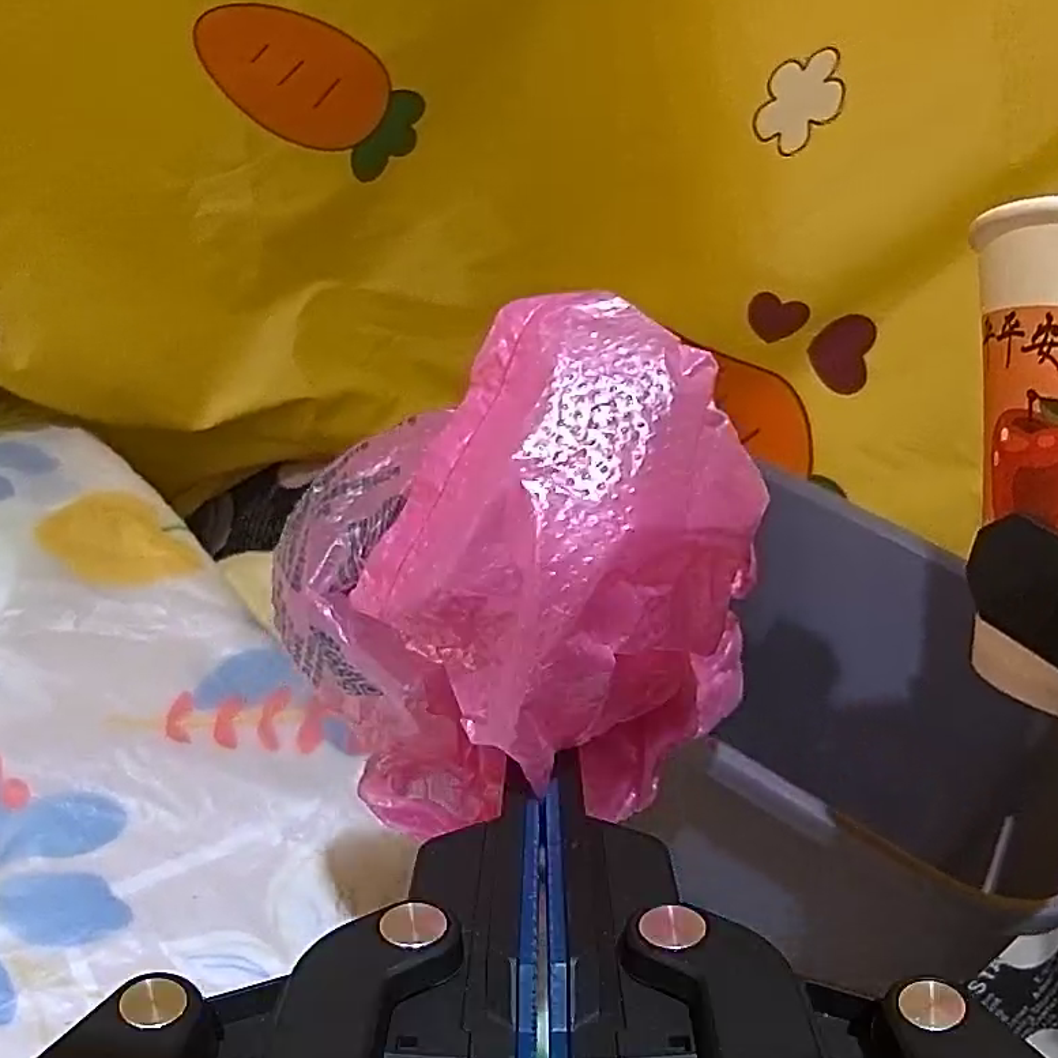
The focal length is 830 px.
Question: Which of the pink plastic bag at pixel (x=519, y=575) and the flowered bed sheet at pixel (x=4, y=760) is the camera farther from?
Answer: the flowered bed sheet

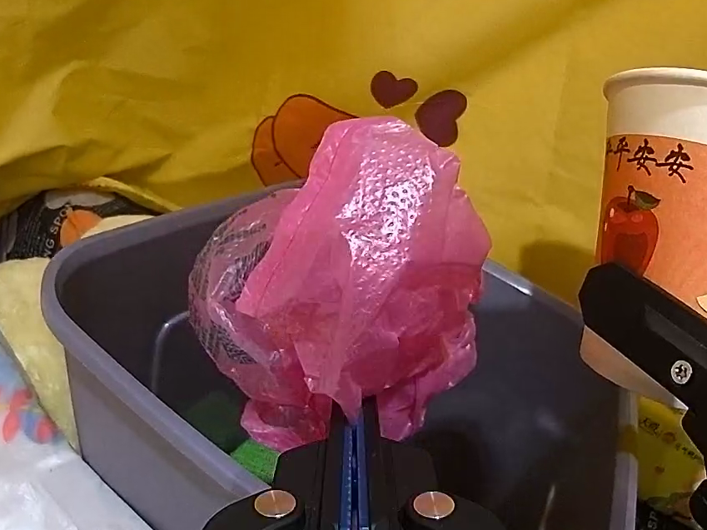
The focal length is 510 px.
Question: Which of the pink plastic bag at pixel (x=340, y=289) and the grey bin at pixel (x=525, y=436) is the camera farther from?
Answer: the grey bin

